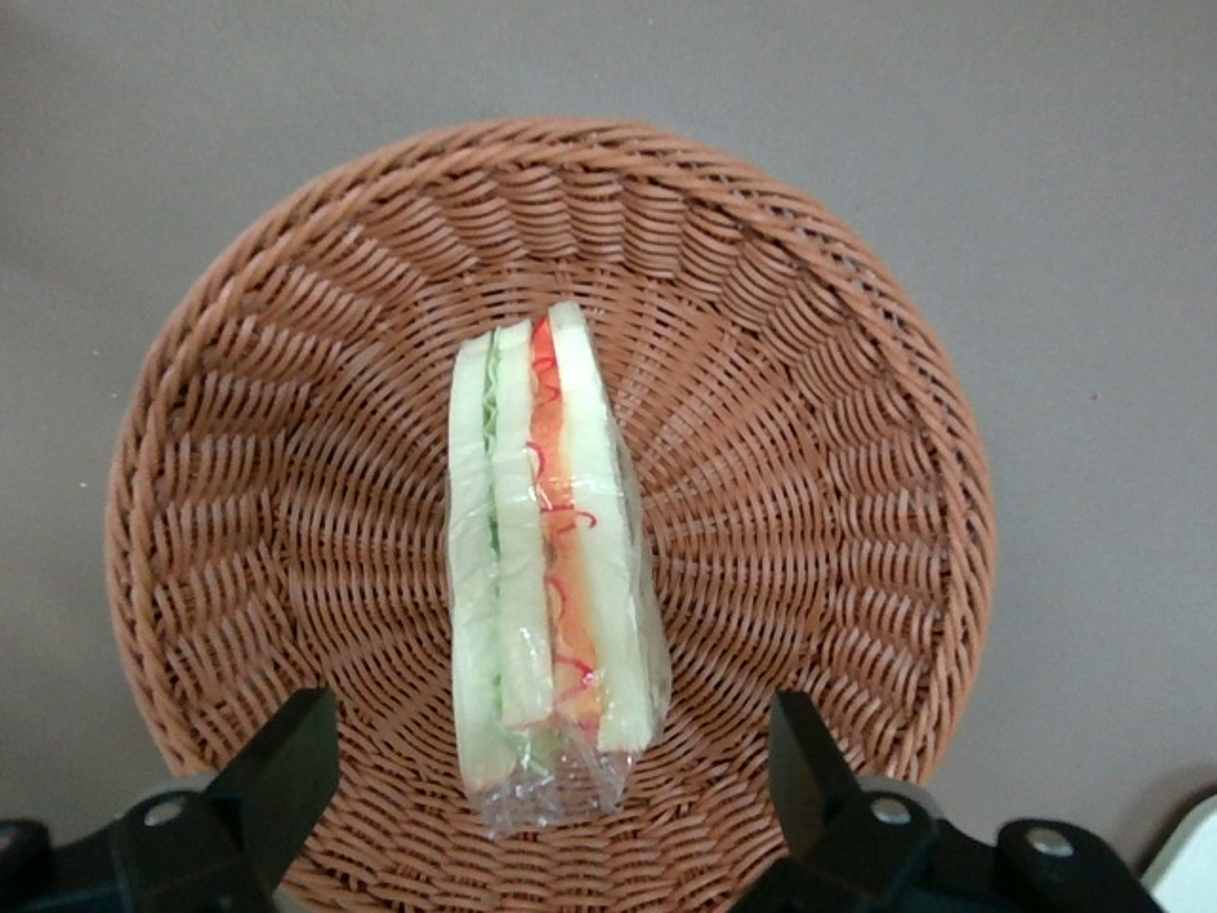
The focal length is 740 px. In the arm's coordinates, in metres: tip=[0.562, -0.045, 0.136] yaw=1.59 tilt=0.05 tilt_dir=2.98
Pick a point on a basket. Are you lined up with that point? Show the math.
Basket: pixel (345, 345)
Going straight down, the gripper lands at: (561, 684)
Gap right in the image ≈ -0.083 m
Gap up in the image ≈ 0.086 m
Image right, in the arm's axes = (cos(yaw), sin(yaw)) = (cos(1.59), sin(1.59)) = (-0.019, 1.000)
Image up, in the arm's axes = (-sin(yaw), cos(yaw)) = (-1.000, -0.019)
Move = gap right × image right + gap up × image up = -0.083 × (-0.019, 1.000) + 0.086 × (-1.000, -0.019) = (-0.084, -0.085) m
New position = tip + move = (0.562, -0.045) + (-0.084, -0.085) = (0.478, -0.130) m
Distance to move = √((-0.084)² + (-0.085)²) = 0.120 m
Lined up (within 0.02 m)? 0.120 ≥ 0.02, so no
